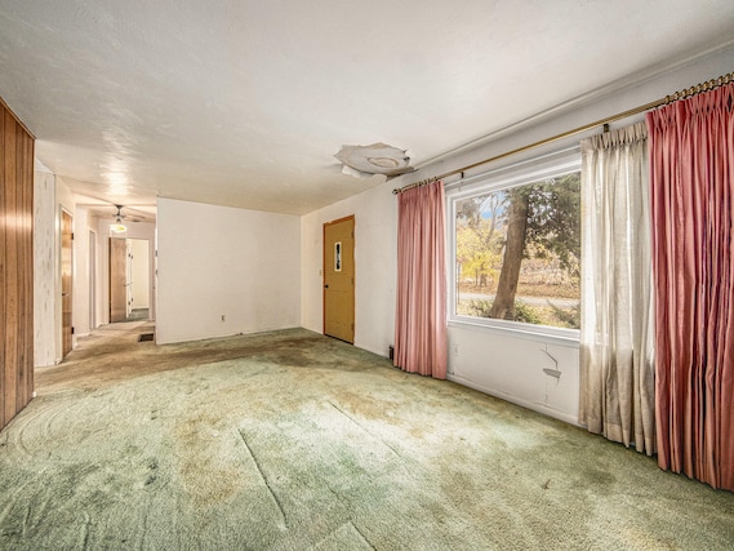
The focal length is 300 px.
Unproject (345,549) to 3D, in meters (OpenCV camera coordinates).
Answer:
(-0.09, 1.13, 1.25)

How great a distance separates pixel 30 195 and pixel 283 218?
379 centimetres

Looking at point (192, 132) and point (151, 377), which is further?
point (151, 377)

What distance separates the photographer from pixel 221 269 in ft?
18.0

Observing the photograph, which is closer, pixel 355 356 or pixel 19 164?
pixel 19 164

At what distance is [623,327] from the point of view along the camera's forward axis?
2.03 meters

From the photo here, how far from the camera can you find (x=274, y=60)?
69.3 inches

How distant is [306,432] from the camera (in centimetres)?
218

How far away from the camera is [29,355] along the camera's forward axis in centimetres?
256

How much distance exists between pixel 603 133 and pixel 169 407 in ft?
13.0

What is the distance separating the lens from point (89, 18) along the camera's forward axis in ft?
4.74

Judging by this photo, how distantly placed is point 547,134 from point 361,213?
2.70 metres

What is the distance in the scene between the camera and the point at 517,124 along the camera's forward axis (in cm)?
250

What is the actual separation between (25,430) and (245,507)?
1.99 meters

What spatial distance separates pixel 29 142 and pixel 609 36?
4368 millimetres

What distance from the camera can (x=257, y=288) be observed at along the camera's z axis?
5.89m

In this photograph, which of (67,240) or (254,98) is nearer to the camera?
(254,98)

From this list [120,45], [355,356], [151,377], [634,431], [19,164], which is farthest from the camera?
[355,356]

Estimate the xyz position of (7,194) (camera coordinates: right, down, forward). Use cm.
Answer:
(-267, -60, 220)

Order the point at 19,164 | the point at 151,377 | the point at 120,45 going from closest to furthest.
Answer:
the point at 120,45 < the point at 19,164 < the point at 151,377

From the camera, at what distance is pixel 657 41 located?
1653 mm

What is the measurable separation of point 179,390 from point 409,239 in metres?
2.89

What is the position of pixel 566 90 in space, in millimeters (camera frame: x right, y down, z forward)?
(1354, -1251, 2089)
